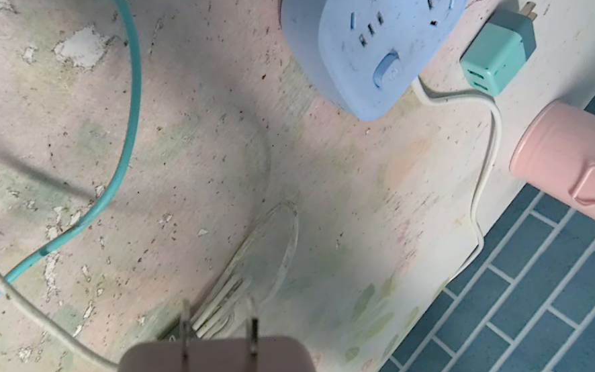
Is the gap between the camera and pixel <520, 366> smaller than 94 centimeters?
Yes.

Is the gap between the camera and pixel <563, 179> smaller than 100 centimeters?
Yes.

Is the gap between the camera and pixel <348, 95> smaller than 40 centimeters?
Yes.

